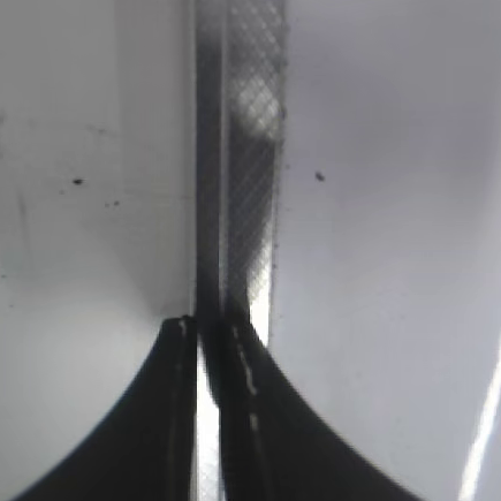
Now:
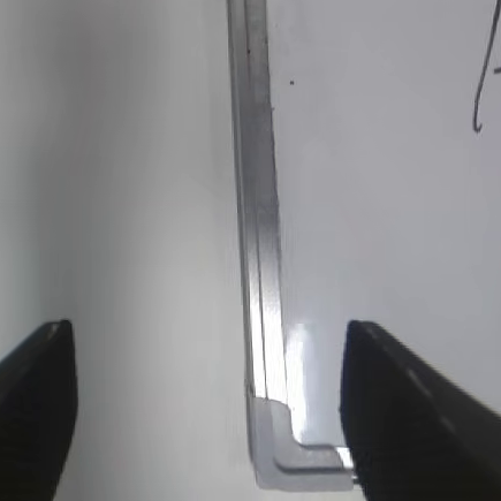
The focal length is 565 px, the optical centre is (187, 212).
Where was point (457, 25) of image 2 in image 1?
out of view
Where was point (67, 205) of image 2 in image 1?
out of view
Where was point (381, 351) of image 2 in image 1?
on the gripper
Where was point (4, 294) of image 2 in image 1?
out of view
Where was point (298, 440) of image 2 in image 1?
out of view
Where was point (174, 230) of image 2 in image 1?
out of view
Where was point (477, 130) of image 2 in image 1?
out of view
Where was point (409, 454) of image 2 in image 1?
on the gripper
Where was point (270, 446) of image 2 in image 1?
out of view
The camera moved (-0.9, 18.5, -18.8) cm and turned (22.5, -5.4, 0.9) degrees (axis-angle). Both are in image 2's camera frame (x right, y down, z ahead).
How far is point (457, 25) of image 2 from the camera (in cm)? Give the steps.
In image 1: out of view, so can't triangulate
Depth by eye ≈ 29.1 cm
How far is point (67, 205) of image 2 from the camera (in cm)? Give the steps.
In image 1: out of view, so can't triangulate
Depth by eye ≈ 29.9 cm
